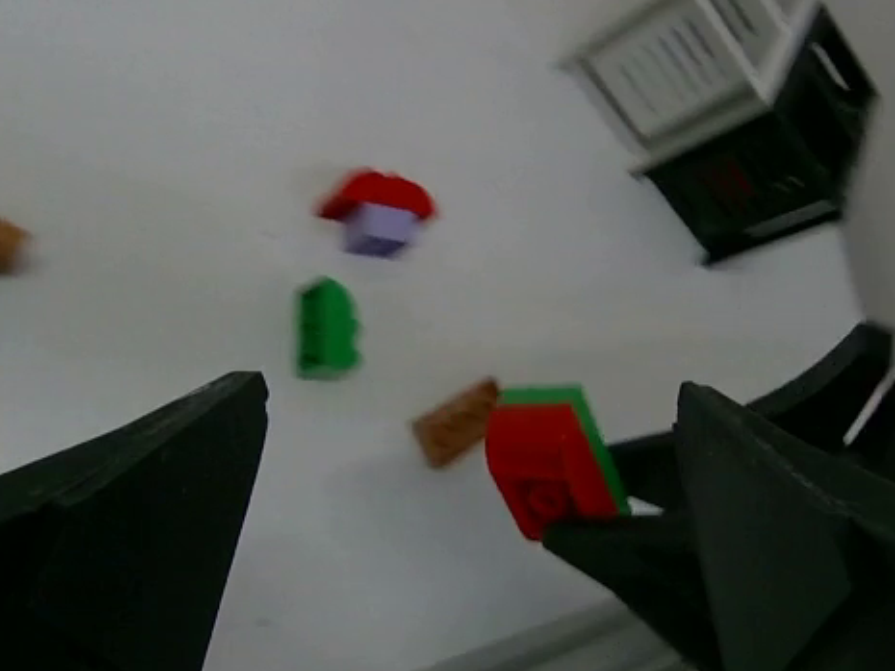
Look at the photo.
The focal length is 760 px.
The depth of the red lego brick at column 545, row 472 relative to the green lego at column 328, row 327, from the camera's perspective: closer.
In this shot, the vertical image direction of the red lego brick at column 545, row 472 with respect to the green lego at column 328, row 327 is down.
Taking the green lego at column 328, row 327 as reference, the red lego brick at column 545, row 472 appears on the right side in the photo.
